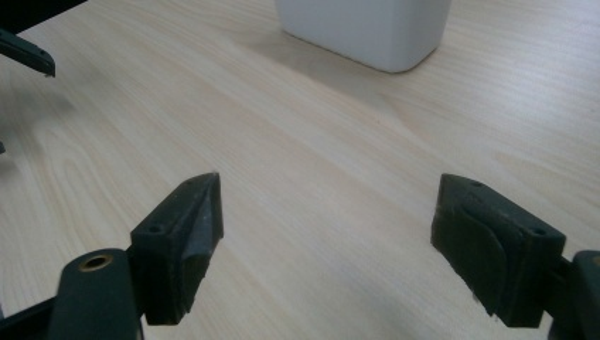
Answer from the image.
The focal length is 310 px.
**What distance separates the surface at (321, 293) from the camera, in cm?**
approx. 15 cm

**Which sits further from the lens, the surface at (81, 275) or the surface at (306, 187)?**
the surface at (306, 187)

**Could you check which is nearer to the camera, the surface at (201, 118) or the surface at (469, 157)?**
the surface at (469, 157)

